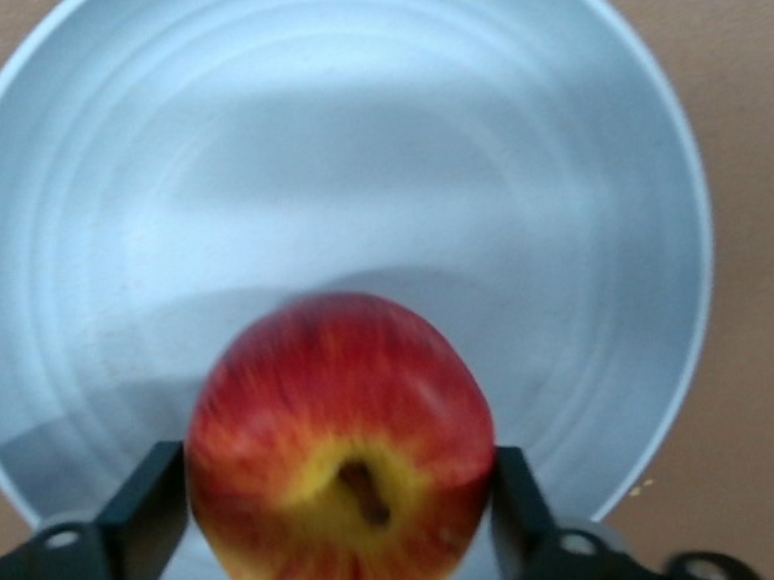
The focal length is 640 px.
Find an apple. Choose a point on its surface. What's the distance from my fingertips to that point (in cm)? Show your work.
Where the fingertips would meet: at (339, 493), depth ≈ 16.4 cm
Apple: at (338, 458), depth ≈ 12.8 cm
Ahead = object depth - fingertip depth = 12.8 - 16.4 = -3.6 cm
Right of the fingertips ≈ 0.2 cm
Down from the fingertips ≈ -2.1 cm
Straight-line distance = √(ahead² + right² + down²) = √((-3.6)² + 0.2² + (-2.1)²) = 4.2 cm
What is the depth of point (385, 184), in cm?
18.3
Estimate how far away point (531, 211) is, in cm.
19.0
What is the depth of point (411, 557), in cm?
12.9
